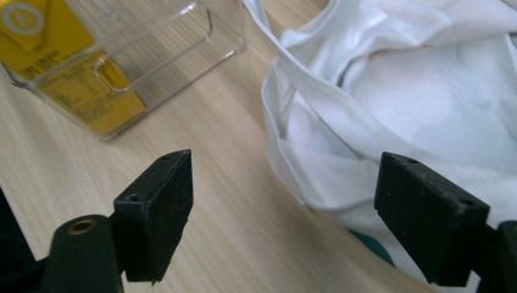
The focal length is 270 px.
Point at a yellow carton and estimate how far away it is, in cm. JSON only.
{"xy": [45, 36], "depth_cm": 13.0}
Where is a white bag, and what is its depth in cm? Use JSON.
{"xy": [392, 78], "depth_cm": 22.2}
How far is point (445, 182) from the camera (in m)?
0.073
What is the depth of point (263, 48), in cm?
24.5
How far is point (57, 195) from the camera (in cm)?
19.4
